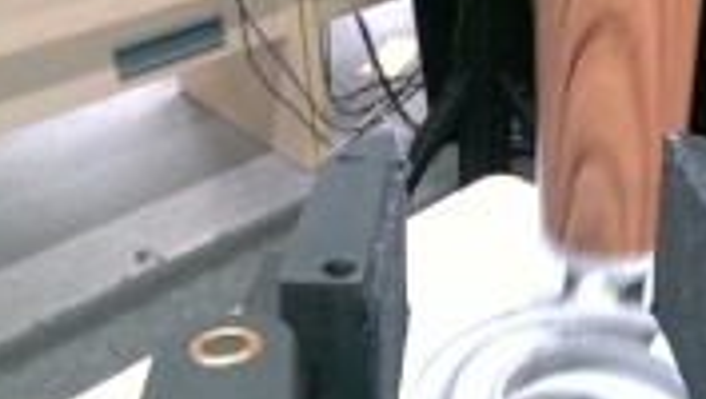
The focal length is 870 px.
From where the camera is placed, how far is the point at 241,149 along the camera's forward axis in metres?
2.02

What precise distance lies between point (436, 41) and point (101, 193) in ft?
2.65

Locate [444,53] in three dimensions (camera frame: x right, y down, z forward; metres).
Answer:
(0.174, -0.271, 1.593)

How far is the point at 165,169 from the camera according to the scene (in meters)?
1.97

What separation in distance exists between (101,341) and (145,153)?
61.1cm

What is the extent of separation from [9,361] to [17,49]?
51.2 centimetres

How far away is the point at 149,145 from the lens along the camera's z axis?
2062mm

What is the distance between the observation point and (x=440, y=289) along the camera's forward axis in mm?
597

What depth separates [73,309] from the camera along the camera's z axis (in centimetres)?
160.1

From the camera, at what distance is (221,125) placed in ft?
6.96

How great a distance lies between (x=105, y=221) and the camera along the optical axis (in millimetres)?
1819

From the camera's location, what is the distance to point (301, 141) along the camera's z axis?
1.90 meters

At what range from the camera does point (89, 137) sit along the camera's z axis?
2117 millimetres

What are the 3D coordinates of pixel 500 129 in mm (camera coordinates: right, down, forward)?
(254, -120, 1459)

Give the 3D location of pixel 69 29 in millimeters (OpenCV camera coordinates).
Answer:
(-462, -282, 1469)
